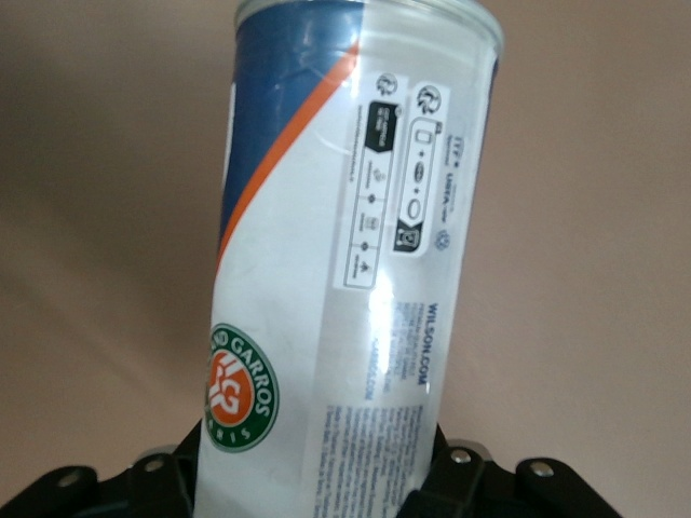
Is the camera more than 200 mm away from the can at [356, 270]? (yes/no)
no
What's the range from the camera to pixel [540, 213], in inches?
11.9
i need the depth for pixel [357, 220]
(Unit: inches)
3.6
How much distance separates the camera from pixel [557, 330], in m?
0.325
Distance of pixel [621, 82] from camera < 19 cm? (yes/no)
no
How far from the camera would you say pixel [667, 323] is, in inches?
13.3
